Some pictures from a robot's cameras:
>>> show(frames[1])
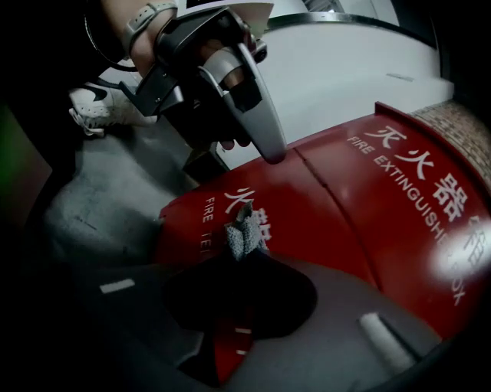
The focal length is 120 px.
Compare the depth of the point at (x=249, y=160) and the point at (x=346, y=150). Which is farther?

The point at (x=249, y=160)

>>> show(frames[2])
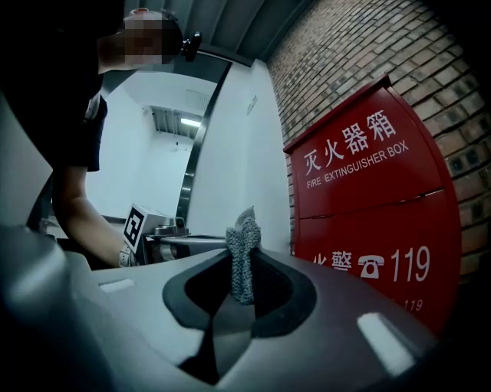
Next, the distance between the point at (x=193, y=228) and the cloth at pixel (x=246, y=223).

510 mm

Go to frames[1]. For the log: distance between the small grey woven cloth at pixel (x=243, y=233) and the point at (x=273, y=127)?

95 mm

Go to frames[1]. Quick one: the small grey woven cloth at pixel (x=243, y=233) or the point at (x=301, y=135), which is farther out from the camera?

The point at (x=301, y=135)

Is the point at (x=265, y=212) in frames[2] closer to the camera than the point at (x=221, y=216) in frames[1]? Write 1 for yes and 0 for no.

0

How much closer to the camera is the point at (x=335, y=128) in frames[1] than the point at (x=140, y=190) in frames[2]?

2249 mm

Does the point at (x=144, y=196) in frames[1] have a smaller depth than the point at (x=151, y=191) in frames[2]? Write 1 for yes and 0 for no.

1

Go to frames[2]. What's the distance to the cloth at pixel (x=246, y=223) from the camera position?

110 mm

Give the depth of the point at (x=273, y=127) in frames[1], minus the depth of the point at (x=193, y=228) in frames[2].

-442 mm

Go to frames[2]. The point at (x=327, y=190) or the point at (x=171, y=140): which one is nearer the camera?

The point at (x=327, y=190)

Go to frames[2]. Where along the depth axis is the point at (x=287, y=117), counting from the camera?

704 mm

